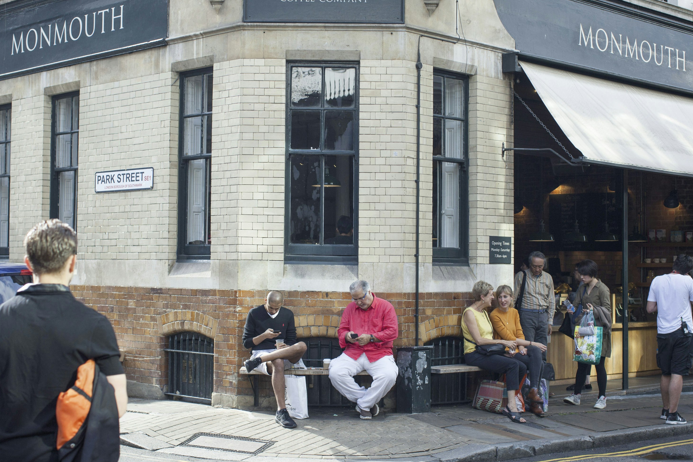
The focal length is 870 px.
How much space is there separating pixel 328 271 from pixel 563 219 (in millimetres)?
7621

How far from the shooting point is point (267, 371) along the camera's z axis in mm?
9347

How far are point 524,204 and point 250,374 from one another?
315 inches

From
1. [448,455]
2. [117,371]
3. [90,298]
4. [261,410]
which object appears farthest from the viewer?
[90,298]

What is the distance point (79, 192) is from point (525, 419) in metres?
6.55

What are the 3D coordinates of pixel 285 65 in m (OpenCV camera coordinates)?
(-0.70, -1.90, 9.96)

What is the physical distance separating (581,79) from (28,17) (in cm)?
796

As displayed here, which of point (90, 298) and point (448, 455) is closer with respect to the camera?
point (448, 455)

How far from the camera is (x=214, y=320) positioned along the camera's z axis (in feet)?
33.0

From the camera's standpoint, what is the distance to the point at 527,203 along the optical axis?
53.0 ft

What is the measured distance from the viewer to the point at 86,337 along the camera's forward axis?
3.27m

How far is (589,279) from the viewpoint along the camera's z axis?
1098 cm

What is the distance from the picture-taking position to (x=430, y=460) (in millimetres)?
7736

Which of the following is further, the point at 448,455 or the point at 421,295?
the point at 421,295

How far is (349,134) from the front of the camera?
33.1 feet

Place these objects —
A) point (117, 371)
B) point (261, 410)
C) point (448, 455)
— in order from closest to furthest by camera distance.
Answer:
point (117, 371) → point (448, 455) → point (261, 410)

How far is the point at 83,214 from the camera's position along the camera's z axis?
11749 millimetres

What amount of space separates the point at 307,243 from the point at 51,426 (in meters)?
6.89

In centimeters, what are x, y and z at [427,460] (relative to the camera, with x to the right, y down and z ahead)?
(72, 203, 773)

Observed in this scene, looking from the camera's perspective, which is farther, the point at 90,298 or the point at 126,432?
the point at 90,298

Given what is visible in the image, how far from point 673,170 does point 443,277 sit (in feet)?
11.4

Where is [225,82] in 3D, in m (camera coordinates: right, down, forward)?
(-1.41, -1.73, 10.09)

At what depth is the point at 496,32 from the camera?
1090 centimetres
